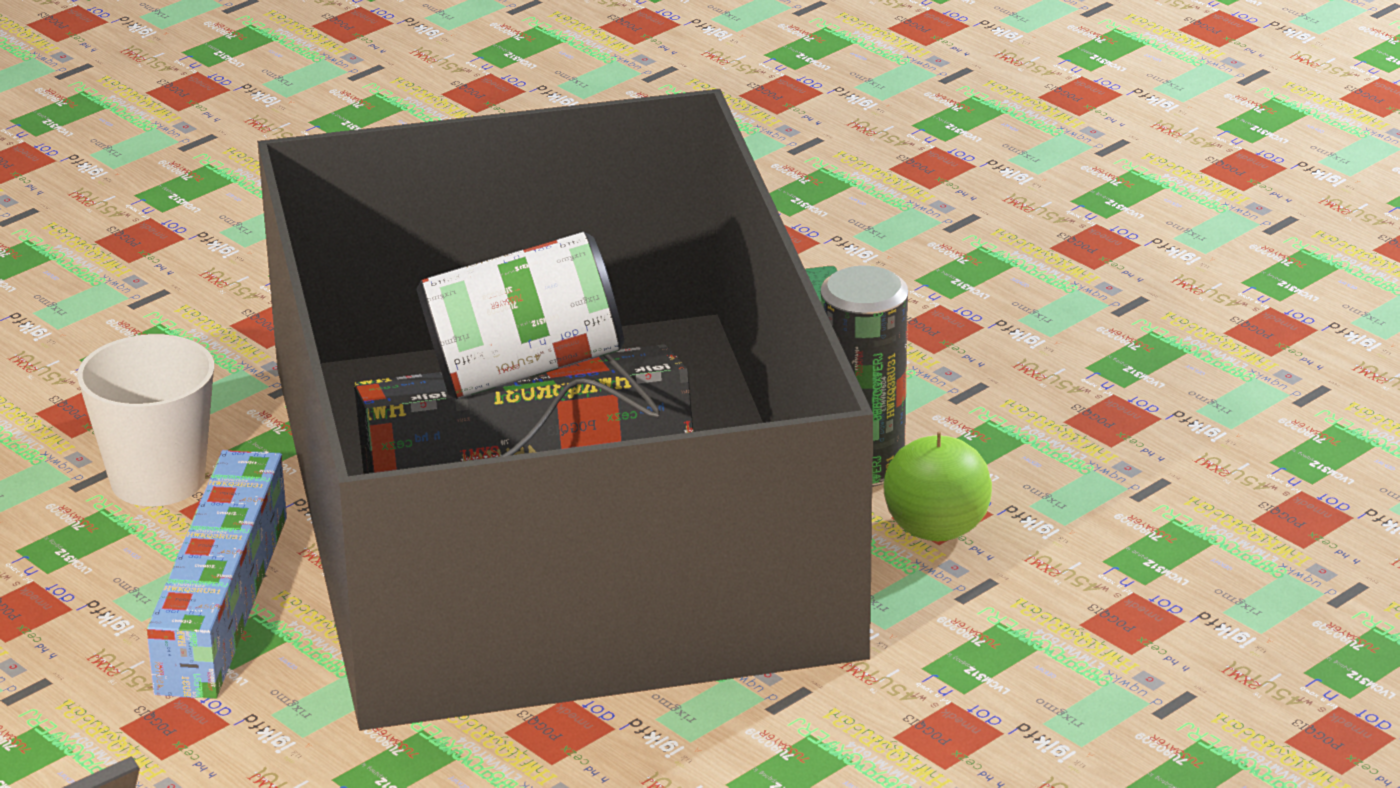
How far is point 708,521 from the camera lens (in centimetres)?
213.3

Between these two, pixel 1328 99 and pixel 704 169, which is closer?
pixel 704 169

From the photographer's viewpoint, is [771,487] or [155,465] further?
[155,465]

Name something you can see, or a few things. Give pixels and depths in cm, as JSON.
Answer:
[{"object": "cup", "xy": [150, 415], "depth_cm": 230.7}, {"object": "can", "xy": [521, 315], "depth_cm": 223.1}]

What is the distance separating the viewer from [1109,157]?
271.5 centimetres

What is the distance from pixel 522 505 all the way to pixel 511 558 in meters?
0.04

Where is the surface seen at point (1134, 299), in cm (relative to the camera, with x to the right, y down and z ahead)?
(29.2, -6.3, 254.8)

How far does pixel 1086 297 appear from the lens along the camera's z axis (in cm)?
255.1

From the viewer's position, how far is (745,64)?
284.4cm

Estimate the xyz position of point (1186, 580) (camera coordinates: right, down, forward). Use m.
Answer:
(0.291, 0.112, 2.272)

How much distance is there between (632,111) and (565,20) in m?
0.49

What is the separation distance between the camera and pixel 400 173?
242.7cm

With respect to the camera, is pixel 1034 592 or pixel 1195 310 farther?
pixel 1195 310

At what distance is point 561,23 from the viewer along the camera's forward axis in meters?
2.91

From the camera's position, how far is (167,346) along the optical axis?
7.777 feet

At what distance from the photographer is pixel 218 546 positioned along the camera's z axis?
2232 mm

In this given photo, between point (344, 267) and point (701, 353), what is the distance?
24.1cm

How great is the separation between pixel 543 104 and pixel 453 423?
0.57m
